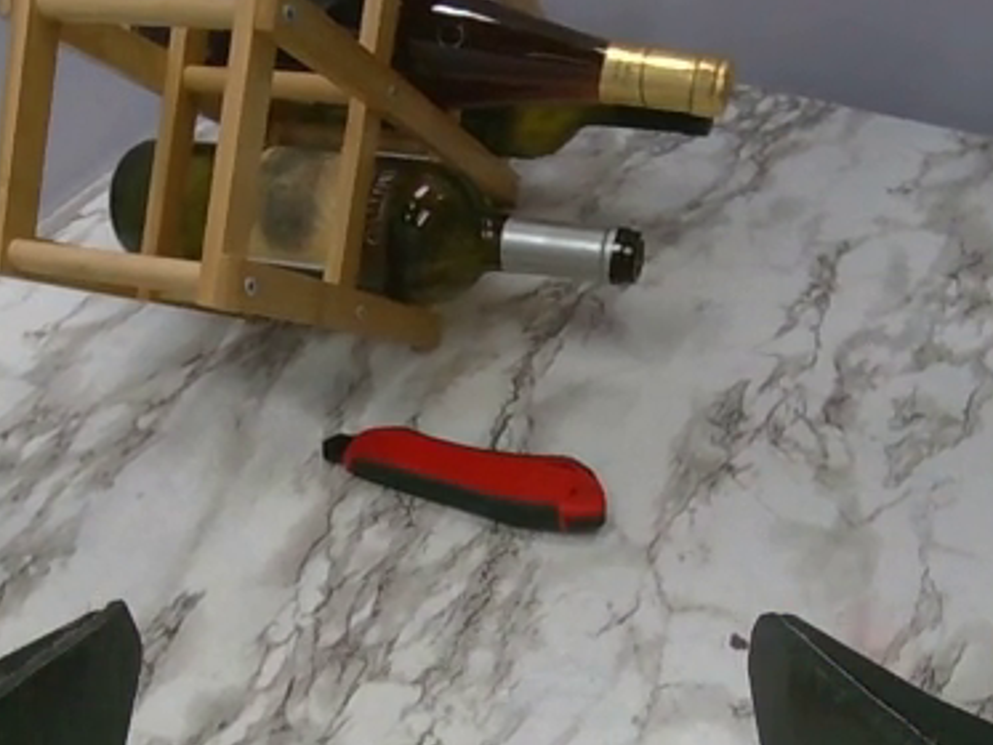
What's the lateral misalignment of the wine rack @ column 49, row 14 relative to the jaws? 6.8 in left to line up with the wine rack @ column 49, row 14.
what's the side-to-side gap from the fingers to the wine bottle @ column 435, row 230 Just about 0.8 in left.
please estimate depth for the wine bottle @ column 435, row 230 Depth: 20.7 in.
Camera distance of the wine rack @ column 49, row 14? Roughly 16.7 in.
